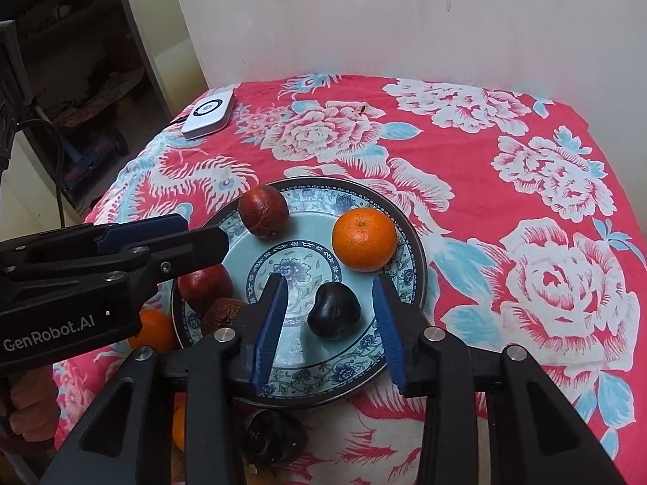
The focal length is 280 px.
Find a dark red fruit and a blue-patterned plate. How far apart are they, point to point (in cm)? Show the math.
Dark red fruit: pixel (265, 213), depth ≈ 16.3 cm
Blue-patterned plate: pixel (404, 240), depth ≈ 15.5 cm
Gap across the image ≈ 8.1 cm
Depth gap = 16.3 - 15.5 = 0.8 cm
Straight-line distance = √(gap across the image² + depth gap²) = √(8.1² + 0.8²) = 8.1 cm
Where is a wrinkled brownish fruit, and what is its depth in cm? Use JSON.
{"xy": [223, 311], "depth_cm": 11.9}
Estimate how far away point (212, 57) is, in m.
0.367
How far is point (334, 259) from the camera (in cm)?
16.3
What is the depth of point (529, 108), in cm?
26.1
